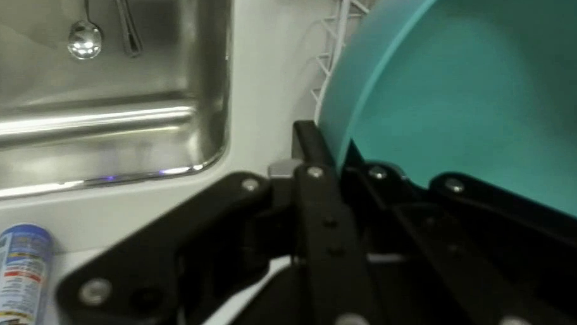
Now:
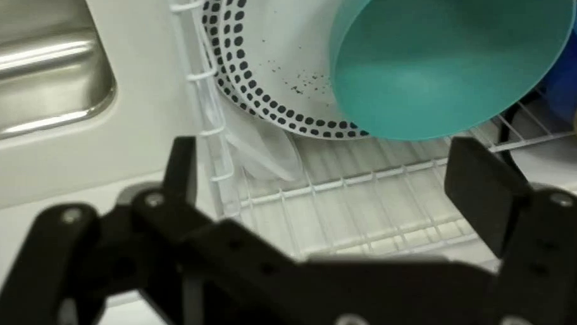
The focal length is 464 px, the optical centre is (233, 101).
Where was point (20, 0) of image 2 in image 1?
[140, 68]
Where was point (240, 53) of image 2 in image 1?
hidden
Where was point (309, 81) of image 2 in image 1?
hidden
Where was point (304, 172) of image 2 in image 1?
hidden
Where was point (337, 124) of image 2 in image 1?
hidden
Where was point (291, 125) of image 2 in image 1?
hidden
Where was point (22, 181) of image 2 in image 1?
[124, 225]
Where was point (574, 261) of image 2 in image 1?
on the gripper
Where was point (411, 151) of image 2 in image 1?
hidden
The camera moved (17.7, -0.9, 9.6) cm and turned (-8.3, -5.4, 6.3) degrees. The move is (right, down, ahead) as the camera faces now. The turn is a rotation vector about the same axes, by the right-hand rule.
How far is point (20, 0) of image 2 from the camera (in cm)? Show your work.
Match in image 1: (140, 68)
Lens distortion: small
With the camera's turn undone = (140, 68) rotated by (8.3, 5.4, -6.3) degrees = (177, 9)
Disparity in x = 177 − 20 = 157 px
Pixels from centre = 177 − 233 = -56 px
Depth = (focal length × move right − pixels from centre × move ahead) ÷ disparity = (464 × 17.7 − (-56) × 9.6) ÷ 157 = (8212.8 − (-537.6)) ÷ 157 = 8750.4 ÷ 157 = 55.7 cm
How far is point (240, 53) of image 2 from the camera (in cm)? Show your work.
Match in image 1: hidden, so can't triangulate
Estimated depth ≈ 38.0 cm
